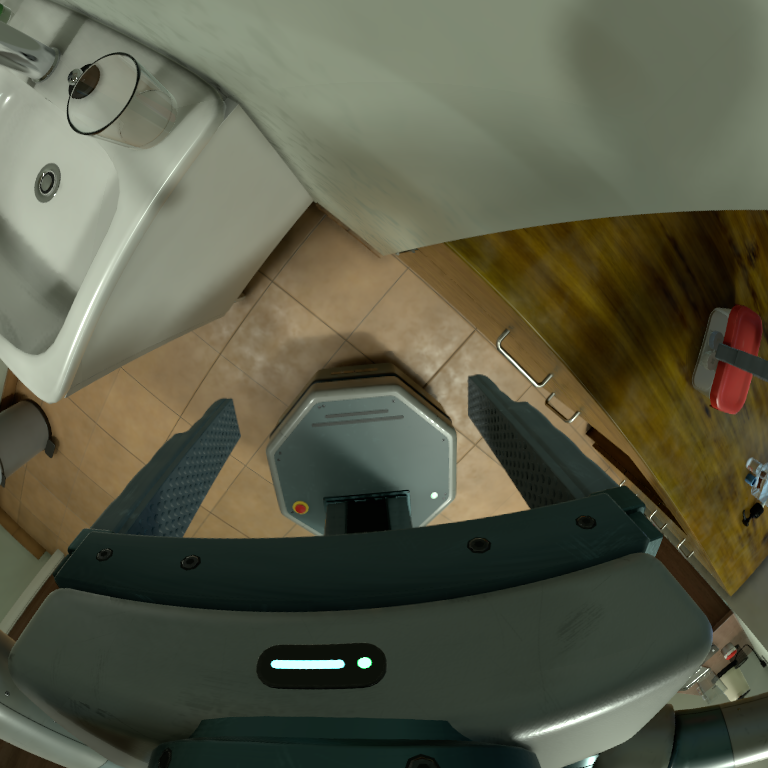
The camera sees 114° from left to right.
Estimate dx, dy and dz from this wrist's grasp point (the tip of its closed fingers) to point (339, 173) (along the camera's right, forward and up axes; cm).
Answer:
(-2.6, 13.5, 22.2)

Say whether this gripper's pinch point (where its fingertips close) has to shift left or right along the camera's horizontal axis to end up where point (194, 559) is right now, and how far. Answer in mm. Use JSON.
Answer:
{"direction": "left", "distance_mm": 21}

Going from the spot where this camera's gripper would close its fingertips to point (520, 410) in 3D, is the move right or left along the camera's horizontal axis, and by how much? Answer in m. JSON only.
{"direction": "right", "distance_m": 0.075}

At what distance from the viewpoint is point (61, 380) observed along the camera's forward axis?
356 millimetres

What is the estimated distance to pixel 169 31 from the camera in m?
0.172

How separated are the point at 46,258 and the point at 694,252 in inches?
40.12

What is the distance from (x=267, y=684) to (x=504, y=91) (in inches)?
4.96

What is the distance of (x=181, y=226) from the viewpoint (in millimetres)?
418

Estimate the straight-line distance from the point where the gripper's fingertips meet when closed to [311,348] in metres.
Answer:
1.040

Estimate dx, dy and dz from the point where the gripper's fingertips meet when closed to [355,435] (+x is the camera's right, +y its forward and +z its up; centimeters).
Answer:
(-5.9, 83.0, -12.7)

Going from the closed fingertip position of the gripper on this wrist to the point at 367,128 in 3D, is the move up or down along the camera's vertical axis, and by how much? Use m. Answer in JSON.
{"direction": "up", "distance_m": 0.143}

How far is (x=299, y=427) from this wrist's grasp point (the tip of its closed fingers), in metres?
0.845

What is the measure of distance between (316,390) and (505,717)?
994 millimetres

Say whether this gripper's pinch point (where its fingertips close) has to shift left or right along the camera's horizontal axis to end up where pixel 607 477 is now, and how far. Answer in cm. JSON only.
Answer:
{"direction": "right", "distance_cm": 8.5}

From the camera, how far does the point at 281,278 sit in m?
1.140

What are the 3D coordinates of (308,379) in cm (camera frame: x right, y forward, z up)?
(-24.8, 124.9, 1.5)

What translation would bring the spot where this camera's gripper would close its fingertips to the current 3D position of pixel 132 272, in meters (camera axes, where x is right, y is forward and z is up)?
(-0.283, 0.172, 0.146)

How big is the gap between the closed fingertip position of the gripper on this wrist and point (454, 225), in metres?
0.129

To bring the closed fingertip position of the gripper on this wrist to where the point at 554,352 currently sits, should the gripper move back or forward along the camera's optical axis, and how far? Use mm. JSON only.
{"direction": "forward", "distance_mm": 263}

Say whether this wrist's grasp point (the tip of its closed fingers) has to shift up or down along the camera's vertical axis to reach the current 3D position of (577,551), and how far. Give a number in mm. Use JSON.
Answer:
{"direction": "down", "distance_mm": 19}
